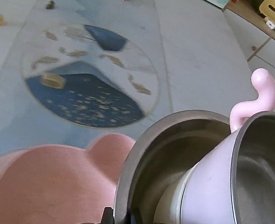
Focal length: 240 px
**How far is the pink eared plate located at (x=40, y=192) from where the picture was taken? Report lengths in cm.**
23.7 cm

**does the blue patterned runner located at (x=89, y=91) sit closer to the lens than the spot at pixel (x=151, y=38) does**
yes

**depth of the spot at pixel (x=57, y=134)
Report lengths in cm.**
31.5 cm

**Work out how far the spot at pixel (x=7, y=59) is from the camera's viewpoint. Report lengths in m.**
0.350 m

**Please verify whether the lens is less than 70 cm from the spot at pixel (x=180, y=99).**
yes

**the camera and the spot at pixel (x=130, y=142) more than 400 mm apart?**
no

